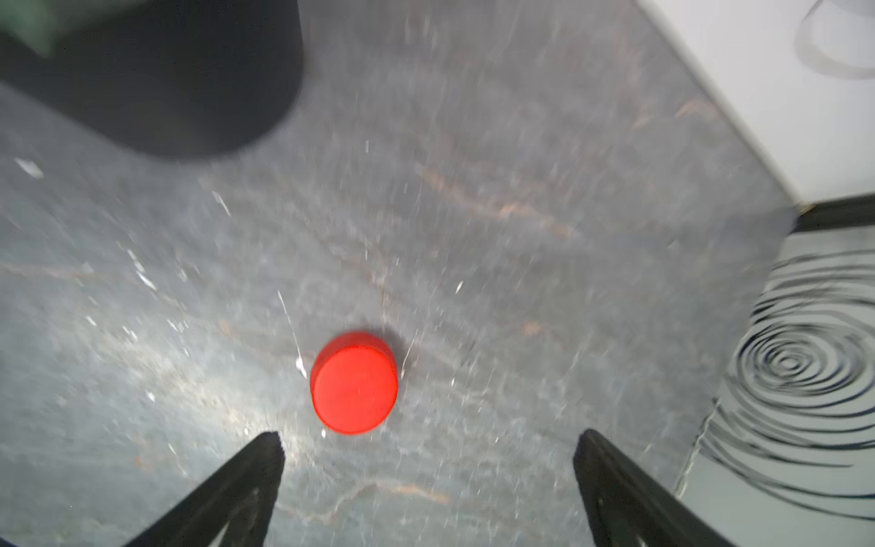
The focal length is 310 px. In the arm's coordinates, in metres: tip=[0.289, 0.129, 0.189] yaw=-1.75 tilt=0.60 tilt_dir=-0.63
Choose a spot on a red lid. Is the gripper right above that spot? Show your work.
Red lid: pixel (353, 377)
Going straight down, the gripper lands at: (375, 356)
Gap right in the image ≈ -0.016 m
Gap up in the image ≈ -0.014 m
Image right, in the arm's axes = (cos(yaw), sin(yaw)) = (cos(-1.75), sin(-1.75)) = (-0.178, -0.984)
Image up, in the arm's axes = (-sin(yaw), cos(yaw)) = (0.984, -0.178)
Move = gap right · image right + gap up · image up = -0.016 · (-0.178, -0.984) + (-0.014) · (0.984, -0.178) = (-0.011, 0.018) m
New position = tip + move = (0.289, 0.129) + (-0.011, 0.018) = (0.278, 0.147) m
Distance to move = √((-0.011)² + 0.018²) = 0.021 m
Lined up (within 0.02 m)? 0.021 ≥ 0.02, so no
